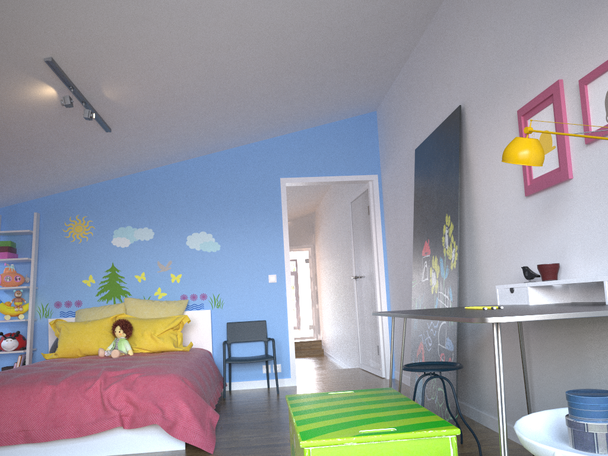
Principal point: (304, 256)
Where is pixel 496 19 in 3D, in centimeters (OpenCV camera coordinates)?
(105, -129, 286)

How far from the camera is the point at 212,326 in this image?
5.27m

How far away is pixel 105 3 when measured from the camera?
2.60 meters

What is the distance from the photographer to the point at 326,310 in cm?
1056

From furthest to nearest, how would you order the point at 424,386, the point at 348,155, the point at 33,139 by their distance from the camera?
the point at 348,155
the point at 33,139
the point at 424,386

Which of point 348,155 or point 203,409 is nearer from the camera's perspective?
point 203,409

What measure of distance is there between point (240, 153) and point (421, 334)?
2751mm

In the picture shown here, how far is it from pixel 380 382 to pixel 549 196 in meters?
3.15

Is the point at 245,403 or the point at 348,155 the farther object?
the point at 348,155

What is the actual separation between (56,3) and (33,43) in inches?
13.8

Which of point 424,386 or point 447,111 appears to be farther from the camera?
point 447,111

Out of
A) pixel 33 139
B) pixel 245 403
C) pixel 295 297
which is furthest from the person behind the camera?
pixel 295 297

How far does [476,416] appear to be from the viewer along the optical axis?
133 inches

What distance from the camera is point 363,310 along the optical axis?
6114 millimetres

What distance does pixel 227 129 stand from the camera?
4855 mm

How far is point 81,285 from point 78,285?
35 mm

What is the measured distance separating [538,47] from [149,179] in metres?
3.94

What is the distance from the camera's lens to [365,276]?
234 inches

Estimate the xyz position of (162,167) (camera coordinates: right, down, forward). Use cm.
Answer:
(-144, -92, 538)

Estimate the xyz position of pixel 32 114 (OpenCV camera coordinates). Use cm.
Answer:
(-181, -95, 351)

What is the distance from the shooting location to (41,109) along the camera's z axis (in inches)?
137

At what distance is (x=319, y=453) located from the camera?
60.4 inches

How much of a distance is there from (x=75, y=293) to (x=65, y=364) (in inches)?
62.6
